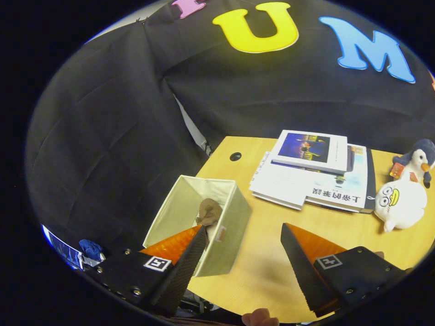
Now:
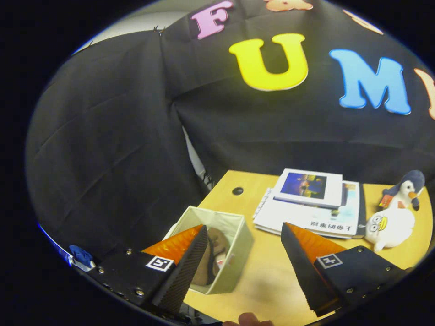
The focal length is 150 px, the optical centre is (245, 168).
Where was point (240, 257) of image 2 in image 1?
[234, 230]
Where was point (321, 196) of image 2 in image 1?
[324, 159]
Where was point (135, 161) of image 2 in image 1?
[131, 140]
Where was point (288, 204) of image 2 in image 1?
[287, 168]
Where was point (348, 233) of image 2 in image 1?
[355, 205]
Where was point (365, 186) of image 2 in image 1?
[373, 152]
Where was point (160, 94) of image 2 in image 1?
[149, 71]
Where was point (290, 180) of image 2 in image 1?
[288, 141]
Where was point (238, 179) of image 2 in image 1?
[236, 145]
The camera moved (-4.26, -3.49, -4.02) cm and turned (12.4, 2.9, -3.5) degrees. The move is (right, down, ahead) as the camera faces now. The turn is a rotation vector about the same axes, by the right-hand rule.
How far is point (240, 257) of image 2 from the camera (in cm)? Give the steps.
Match in image 1: (234, 230)
Lens distortion: too large to triangulate
Depth ≈ 33.9 cm
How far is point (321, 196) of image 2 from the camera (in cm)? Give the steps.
Match in image 1: (324, 159)
Lens distortion: too large to triangulate
Depth ≈ 44.7 cm
